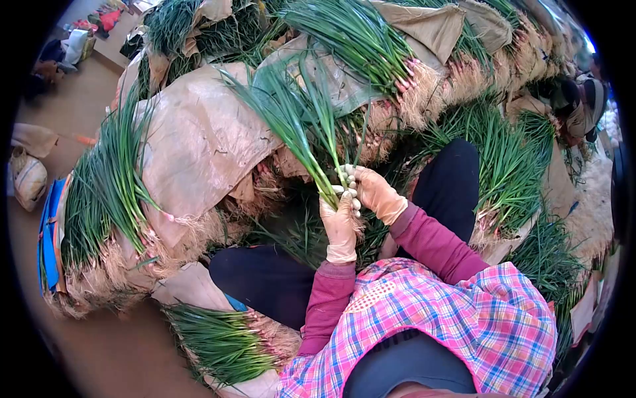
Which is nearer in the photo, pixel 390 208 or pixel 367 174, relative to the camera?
pixel 390 208

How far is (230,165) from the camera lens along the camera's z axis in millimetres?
496

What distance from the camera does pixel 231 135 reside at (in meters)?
0.484

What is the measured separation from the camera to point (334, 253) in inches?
15.07

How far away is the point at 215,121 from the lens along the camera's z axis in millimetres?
488

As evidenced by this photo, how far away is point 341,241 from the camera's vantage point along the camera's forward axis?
1.240ft

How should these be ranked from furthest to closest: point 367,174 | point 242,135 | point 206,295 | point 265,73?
point 206,295 → point 265,73 → point 242,135 → point 367,174

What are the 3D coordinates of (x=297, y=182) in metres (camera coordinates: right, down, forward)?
(-0.060, -0.032, 0.592)

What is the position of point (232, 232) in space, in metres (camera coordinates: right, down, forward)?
(-0.272, 0.122, 0.596)

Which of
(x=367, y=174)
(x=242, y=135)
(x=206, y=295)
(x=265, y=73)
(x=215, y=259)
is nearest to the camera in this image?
(x=215, y=259)

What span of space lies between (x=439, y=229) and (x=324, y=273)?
0.252m

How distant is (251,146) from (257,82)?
0.216 m

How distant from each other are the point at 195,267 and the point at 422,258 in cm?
73.5

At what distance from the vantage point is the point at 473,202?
15.65 inches

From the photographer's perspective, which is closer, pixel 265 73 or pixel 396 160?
pixel 265 73

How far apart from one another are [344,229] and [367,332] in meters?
0.196

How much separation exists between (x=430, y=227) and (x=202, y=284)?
0.764m

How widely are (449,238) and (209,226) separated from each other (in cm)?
59.0

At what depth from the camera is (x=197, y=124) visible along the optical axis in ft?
1.662

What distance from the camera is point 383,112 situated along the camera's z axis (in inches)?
21.03

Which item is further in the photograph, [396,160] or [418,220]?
[396,160]

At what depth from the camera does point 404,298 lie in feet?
0.862

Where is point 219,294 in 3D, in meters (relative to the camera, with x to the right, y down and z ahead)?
(-0.364, 0.372, 0.618)
